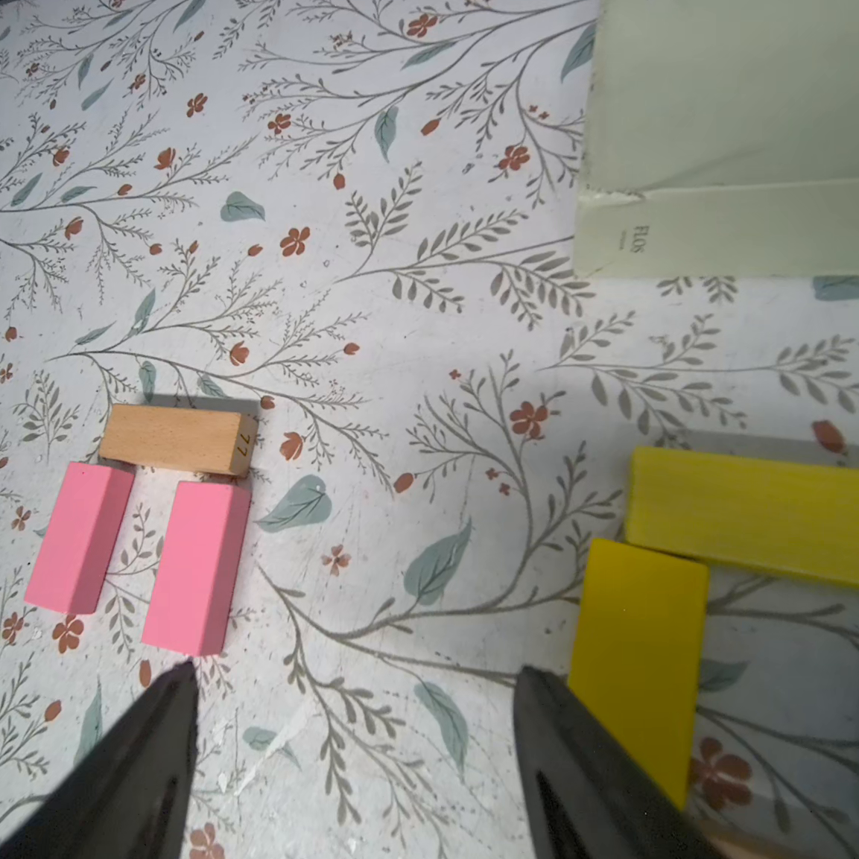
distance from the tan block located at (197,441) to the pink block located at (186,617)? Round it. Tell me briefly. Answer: Roughly 7 cm in a straight line.
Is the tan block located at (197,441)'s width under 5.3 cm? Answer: yes
